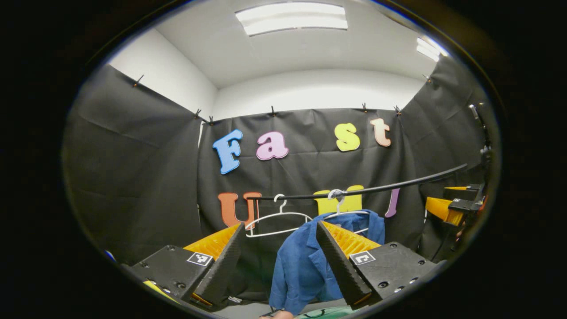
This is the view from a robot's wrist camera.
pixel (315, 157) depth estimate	36 in
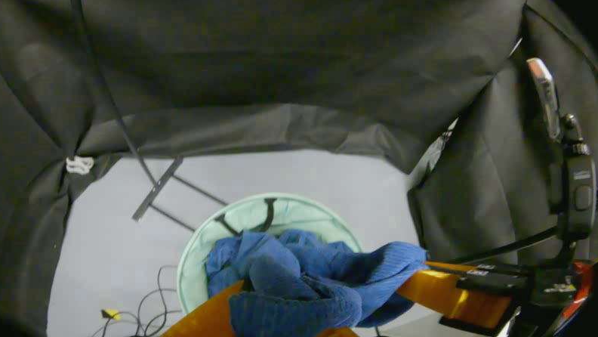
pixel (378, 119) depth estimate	35 in
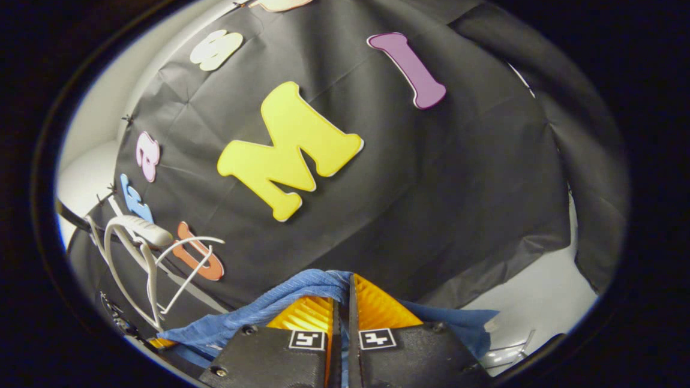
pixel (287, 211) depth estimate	20 in
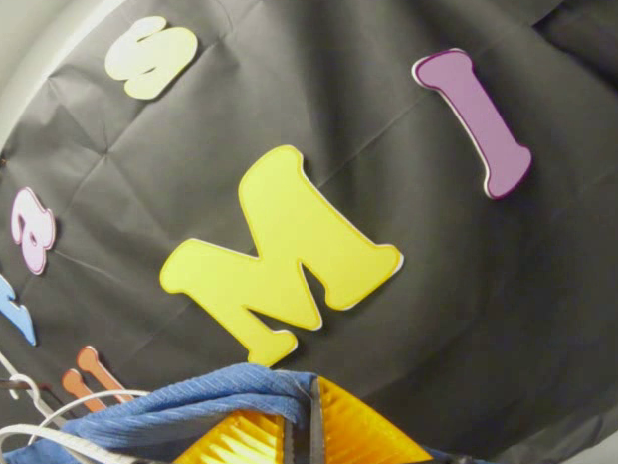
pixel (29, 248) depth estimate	23 in
